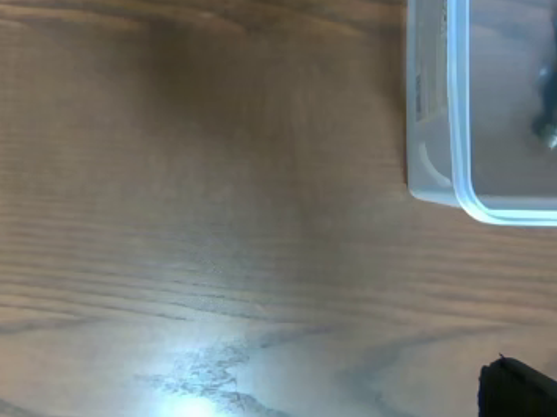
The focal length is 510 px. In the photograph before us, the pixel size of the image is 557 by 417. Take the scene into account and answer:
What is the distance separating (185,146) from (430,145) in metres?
0.143

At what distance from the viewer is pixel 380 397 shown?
1.082ft

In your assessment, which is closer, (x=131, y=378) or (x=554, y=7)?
(x=131, y=378)

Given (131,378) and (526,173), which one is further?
(526,173)

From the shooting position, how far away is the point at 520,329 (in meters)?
0.339

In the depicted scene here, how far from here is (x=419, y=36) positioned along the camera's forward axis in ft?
0.976

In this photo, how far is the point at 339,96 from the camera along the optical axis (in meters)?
0.326

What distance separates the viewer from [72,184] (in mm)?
309

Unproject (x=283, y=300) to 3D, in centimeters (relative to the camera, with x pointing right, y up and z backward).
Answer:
(0.2, -5.8, -32.3)

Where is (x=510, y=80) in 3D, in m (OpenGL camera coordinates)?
(0.145, 0.081, -0.335)

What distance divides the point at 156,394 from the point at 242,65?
0.703ft

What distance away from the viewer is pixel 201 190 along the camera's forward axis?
1.040 feet

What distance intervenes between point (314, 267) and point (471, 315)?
0.343ft

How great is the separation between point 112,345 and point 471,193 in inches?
8.86

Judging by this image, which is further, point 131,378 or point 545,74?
point 545,74

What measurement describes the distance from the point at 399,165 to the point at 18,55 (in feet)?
0.821

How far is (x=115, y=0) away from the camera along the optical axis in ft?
1.020

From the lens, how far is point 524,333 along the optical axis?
339 millimetres

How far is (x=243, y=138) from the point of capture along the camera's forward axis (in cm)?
32.0

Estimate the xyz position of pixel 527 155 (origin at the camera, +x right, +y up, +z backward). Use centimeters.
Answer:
(15.6, 3.3, -33.7)

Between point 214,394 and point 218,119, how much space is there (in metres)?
0.173
